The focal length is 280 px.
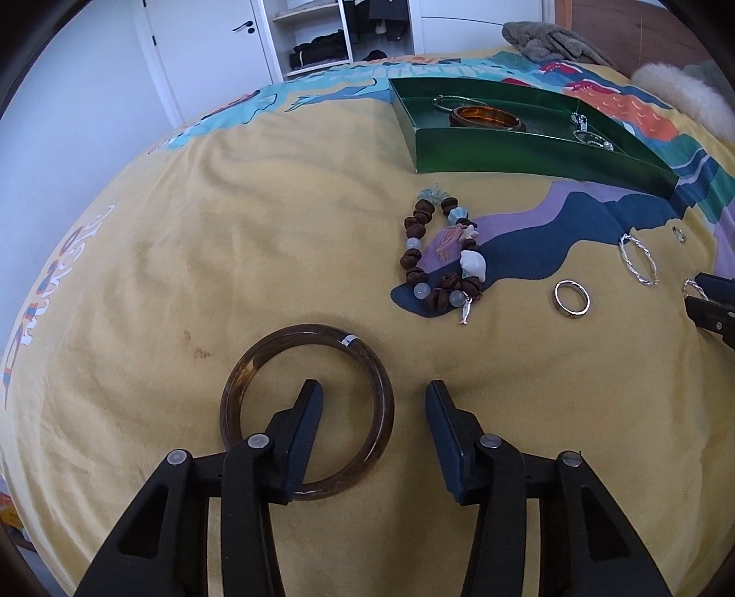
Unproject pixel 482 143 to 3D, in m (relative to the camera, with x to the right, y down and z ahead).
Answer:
(0.073, -0.115, 0.157)

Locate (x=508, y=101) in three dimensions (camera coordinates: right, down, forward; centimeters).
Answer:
(18.8, -29.6, 28.0)

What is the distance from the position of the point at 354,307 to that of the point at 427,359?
0.042 metres

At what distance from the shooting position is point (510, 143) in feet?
0.506

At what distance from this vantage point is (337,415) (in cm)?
10.5

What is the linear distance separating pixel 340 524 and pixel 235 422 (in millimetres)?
60

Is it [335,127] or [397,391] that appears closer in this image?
[397,391]

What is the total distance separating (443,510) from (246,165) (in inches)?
11.81

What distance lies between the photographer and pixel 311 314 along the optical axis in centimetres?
13.1

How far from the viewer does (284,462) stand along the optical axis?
64mm

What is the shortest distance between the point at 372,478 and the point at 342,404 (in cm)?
3.1

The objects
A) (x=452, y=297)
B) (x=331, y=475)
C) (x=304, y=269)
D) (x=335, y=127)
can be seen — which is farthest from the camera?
(x=335, y=127)

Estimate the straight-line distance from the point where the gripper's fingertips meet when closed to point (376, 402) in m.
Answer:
0.028

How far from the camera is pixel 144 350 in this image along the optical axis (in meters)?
0.124

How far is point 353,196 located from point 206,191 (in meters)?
0.155

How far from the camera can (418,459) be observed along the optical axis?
0.304ft

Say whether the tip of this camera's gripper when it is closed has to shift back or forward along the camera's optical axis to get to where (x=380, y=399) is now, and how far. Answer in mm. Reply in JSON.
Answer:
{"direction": "back", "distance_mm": 29}

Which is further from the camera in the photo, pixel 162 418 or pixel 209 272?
pixel 209 272

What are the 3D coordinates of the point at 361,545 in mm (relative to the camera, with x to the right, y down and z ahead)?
(-4, 82, 75)

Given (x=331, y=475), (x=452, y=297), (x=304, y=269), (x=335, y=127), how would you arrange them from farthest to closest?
(x=335, y=127), (x=304, y=269), (x=452, y=297), (x=331, y=475)

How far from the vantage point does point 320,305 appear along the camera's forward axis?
134 mm

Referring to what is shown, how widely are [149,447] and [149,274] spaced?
0.129 metres

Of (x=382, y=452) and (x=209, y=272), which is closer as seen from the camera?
(x=382, y=452)

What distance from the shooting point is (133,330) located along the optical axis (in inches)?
5.23

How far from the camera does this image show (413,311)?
127mm

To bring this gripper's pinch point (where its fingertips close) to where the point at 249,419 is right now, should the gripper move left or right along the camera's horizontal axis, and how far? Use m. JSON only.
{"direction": "left", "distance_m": 0.053}

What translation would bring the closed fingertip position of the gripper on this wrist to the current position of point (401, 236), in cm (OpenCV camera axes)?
(1.5, -7.7, 1.9)
